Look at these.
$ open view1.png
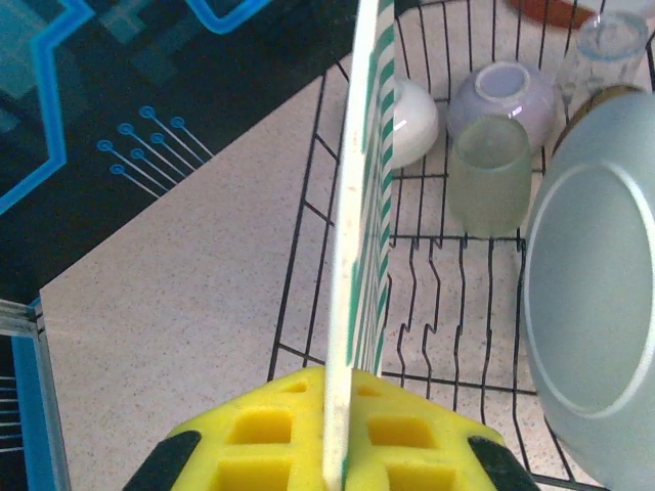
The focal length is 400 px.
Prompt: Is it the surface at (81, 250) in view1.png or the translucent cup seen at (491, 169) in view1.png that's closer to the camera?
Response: The translucent cup seen at (491, 169) in view1.png

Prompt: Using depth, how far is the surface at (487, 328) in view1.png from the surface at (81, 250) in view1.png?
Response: 24.1 inches

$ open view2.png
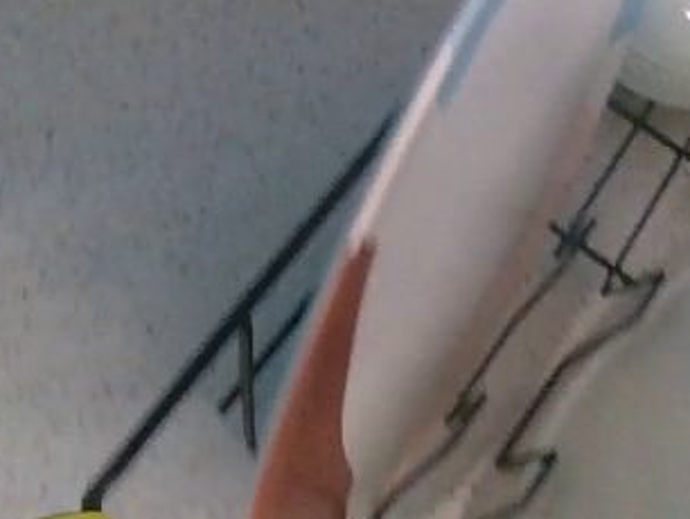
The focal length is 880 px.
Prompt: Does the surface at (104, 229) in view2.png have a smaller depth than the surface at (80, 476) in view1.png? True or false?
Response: True

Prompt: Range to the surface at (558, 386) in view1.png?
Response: 11.2 inches

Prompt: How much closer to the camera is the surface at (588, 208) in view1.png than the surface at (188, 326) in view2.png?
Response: 4.3 inches

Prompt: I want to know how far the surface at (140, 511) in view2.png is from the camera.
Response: 13.3 inches

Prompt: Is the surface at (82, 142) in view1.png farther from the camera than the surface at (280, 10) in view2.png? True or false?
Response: True

